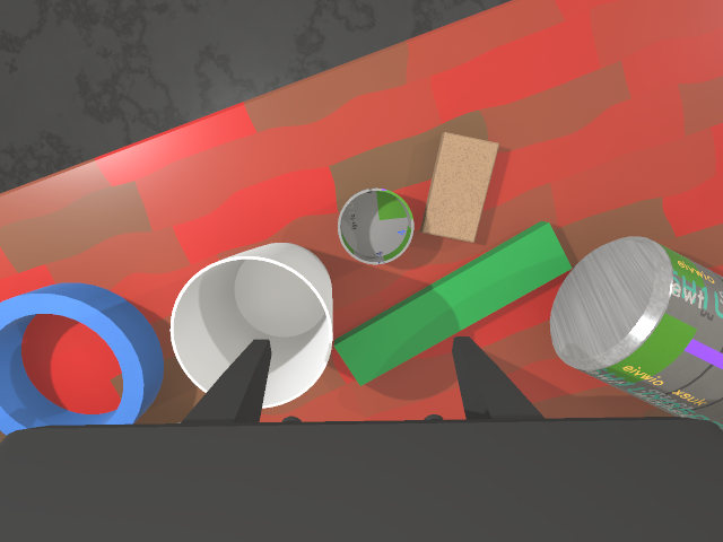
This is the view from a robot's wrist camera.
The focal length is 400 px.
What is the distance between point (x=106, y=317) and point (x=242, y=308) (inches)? approximately 2.8 inches
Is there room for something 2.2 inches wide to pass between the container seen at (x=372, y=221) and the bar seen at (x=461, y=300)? nope
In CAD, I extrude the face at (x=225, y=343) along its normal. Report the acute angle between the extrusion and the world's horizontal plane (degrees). approximately 4°
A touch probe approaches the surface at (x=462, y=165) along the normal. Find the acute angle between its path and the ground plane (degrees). approximately 90°
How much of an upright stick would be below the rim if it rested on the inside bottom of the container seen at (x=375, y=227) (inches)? approximately 0.6 inches
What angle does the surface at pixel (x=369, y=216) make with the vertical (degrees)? approximately 90°
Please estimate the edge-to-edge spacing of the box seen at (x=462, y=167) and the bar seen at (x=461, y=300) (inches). approximately 0.4 inches
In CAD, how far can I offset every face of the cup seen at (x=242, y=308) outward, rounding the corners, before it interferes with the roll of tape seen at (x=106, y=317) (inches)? approximately 2.1 inches
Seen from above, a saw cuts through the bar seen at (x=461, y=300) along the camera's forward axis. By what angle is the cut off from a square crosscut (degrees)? approximately 31°
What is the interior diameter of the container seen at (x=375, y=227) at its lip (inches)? approximately 1.5 inches
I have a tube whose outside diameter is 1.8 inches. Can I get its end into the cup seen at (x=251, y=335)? yep
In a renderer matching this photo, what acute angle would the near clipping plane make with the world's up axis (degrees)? approximately 78°
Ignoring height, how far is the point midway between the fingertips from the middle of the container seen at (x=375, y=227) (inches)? approximately 1.5 inches
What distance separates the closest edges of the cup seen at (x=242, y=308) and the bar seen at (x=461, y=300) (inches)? approximately 0.5 inches
